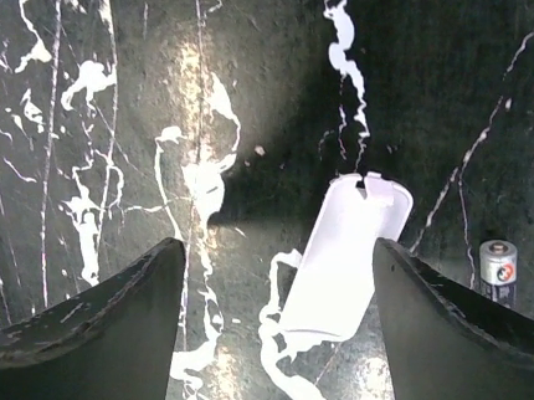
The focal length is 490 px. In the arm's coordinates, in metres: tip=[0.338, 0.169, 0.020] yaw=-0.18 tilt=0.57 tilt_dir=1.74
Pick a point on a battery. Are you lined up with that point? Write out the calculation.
Battery: at (497, 252)
Spot straight below the gripper: (286, 238)
Error right in the picture ≈ 0.063 m
Error up in the picture ≈ 0.003 m
Picture right, in the arm's axes = (cos(yaw), sin(yaw)) = (cos(-0.18), sin(-0.18)) = (0.984, -0.179)
Picture up, in the arm's axes = (-sin(yaw), cos(yaw)) = (0.179, 0.984)
Move = error right * picture right + error up * picture up = 0.063 * (0.984, -0.179) + 0.003 * (0.179, 0.984) = (0.063, -0.008) m
New position = tip + move = (0.338, 0.169) + (0.063, -0.008) = (0.401, 0.161) m
Length of the move = sqrt(0.063^2 + (-0.008)^2) = 0.064 m
Lined up (within 0.02 m)? 0.064 >= 0.02, so no
